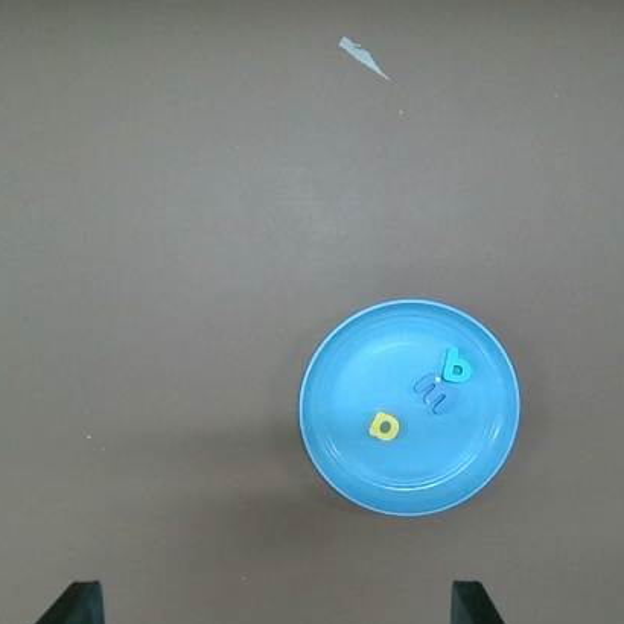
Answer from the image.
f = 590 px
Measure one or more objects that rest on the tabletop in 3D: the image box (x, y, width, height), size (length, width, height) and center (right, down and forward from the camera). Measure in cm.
- blue plate: [300, 300, 221, 216]; [19.2, 19.1, 2.0]; [8.8, 8.8, 53.5] cm

